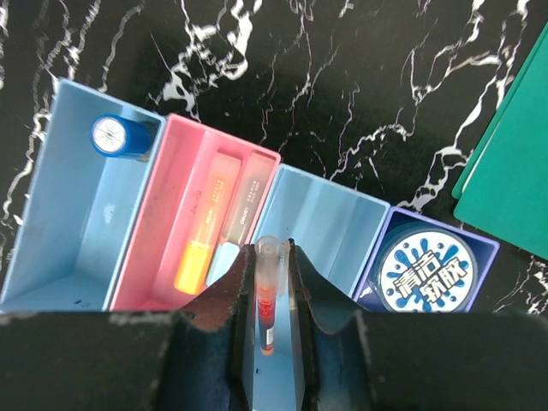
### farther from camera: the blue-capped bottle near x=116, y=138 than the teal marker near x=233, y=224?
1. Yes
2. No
2

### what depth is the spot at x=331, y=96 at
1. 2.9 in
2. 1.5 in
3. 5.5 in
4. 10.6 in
4

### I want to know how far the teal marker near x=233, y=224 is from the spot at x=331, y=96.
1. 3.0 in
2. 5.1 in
2

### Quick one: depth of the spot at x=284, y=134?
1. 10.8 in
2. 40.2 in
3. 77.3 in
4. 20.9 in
1

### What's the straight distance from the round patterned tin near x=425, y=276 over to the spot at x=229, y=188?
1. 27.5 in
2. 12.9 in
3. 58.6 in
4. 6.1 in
4

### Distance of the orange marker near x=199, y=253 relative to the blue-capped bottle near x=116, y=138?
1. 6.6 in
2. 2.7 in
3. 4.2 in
3

